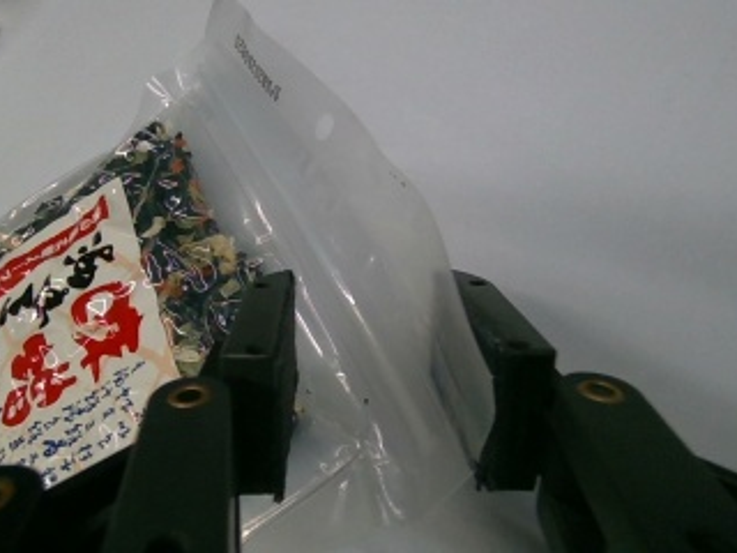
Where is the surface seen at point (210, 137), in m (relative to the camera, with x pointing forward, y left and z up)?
(0.186, 0.060, 0.053)

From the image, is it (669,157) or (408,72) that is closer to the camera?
(669,157)

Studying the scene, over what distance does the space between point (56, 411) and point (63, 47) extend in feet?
0.855

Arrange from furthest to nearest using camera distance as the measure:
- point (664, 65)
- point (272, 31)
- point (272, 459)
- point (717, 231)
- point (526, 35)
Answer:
point (272, 31)
point (526, 35)
point (664, 65)
point (717, 231)
point (272, 459)

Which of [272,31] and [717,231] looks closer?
[717,231]

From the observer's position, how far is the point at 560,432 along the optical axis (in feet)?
0.223

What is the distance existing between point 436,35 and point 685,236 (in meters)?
0.109

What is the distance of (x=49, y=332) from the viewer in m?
0.143

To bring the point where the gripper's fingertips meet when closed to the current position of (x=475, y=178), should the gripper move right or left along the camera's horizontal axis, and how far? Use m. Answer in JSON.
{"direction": "right", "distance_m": 0.032}

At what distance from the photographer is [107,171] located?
17.3 cm

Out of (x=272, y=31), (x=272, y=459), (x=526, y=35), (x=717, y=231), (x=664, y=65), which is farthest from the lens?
(x=272, y=31)

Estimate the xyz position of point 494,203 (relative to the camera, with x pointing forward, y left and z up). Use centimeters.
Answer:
(14.0, -3.4, 2.0)

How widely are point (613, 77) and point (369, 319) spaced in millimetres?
102

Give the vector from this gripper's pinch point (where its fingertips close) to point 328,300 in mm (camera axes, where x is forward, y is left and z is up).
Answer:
(11, 9, 0)

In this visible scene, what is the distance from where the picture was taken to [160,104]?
0.211 m

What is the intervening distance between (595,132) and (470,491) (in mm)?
101

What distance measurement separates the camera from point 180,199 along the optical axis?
0.155m

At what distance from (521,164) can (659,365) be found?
0.206ft

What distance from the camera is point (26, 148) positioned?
245 millimetres

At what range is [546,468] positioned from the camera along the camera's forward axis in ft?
0.241

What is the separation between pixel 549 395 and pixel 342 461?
0.043 metres

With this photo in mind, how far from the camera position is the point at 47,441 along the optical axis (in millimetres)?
124

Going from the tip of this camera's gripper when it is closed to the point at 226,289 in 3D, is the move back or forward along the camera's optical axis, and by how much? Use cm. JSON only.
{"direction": "forward", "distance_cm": 2.0}

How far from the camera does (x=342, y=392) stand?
0.342 feet

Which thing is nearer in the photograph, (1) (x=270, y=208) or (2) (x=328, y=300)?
(2) (x=328, y=300)

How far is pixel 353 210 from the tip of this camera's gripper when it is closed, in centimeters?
4.1

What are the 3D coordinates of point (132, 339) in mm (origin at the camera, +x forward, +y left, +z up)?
(132, 65, -17)
